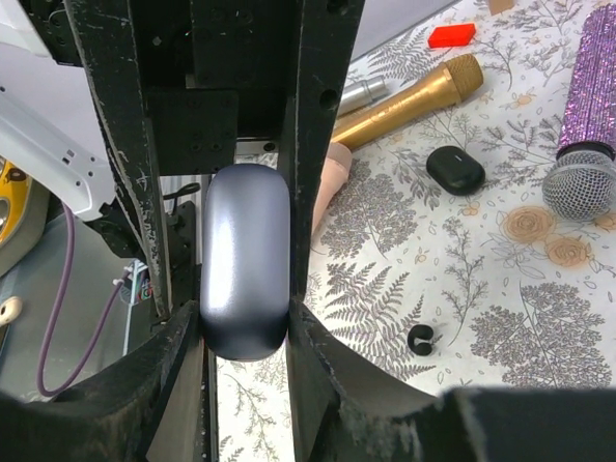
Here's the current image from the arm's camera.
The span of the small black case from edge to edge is 39 millimeters.
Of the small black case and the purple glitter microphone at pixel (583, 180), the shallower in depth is the purple glitter microphone.
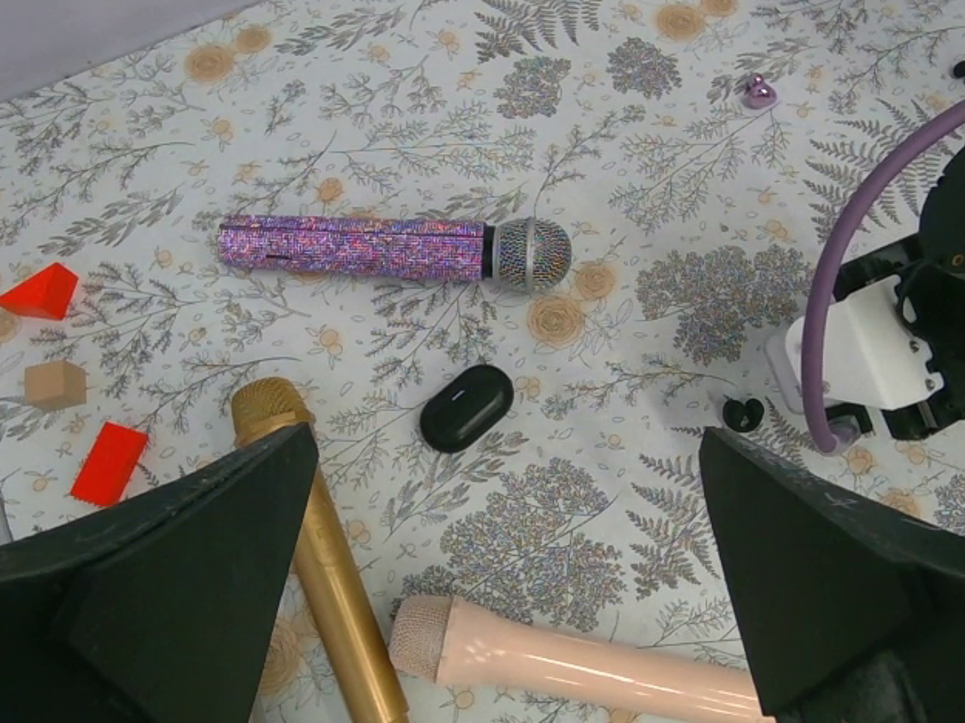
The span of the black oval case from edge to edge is 37 millimeters.
